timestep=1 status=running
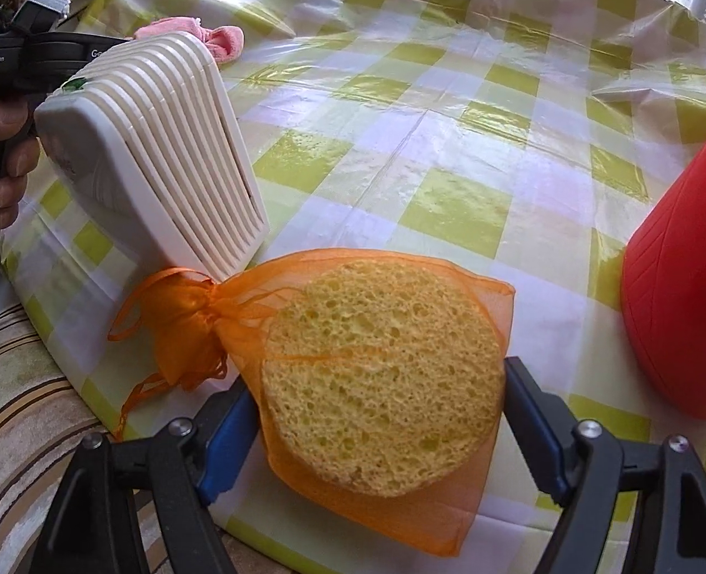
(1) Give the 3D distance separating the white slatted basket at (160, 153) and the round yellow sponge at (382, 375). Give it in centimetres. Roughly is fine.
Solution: ~10 cm.
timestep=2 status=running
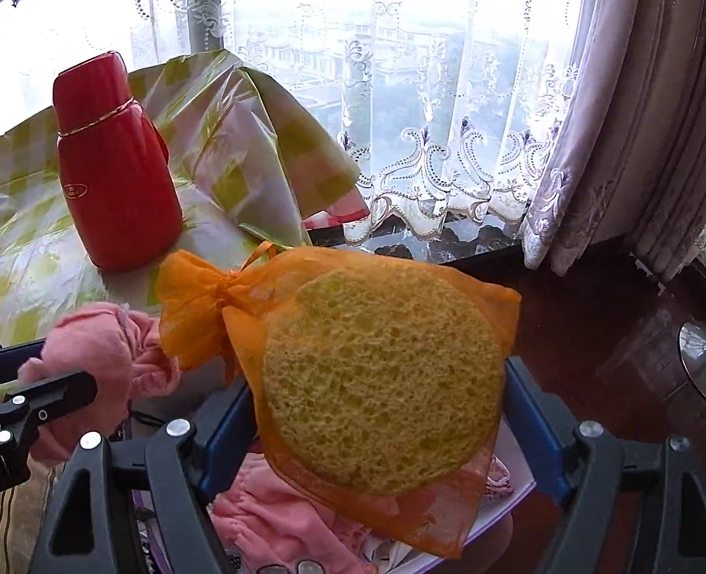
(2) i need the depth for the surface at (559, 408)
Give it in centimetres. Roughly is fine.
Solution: ~8 cm.
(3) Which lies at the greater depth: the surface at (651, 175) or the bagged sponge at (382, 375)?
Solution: The surface at (651, 175).
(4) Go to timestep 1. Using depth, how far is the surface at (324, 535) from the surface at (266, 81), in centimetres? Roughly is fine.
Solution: ~36 cm.
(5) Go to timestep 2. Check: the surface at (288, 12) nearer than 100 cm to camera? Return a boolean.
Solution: True
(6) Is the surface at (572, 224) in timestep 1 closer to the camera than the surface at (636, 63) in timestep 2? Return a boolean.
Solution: True
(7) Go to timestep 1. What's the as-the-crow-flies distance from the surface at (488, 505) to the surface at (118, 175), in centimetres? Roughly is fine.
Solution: ~18 cm.
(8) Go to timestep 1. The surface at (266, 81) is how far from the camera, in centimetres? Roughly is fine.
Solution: ~29 cm.
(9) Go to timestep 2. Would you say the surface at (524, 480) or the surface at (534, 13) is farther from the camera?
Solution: The surface at (534, 13).
